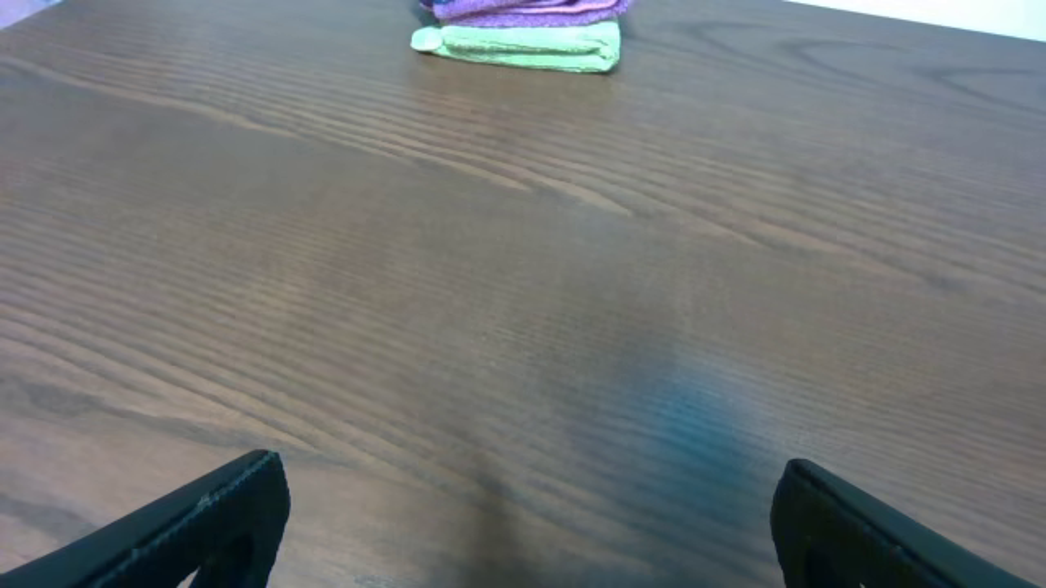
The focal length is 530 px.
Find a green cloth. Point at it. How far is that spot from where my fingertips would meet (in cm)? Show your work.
Where the fingertips would meet: pixel (522, 482), depth ~ 9.5 cm
Green cloth: pixel (579, 49), depth ~ 39.2 cm
Ahead = object depth - fingertip depth = 39.2 - 9.5 = 29.7 cm
Right of the fingertips ~ 3.9 cm
Down from the fingertips ~ -21.5 cm
Total distance = sqrt(ahead**2 + right**2 + down**2) = sqrt(29.7**2 + 3.9**2 + (-21.5)**2) = 36.9 cm
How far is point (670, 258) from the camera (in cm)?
28.6
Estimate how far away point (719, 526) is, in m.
0.200
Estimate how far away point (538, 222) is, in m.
0.299
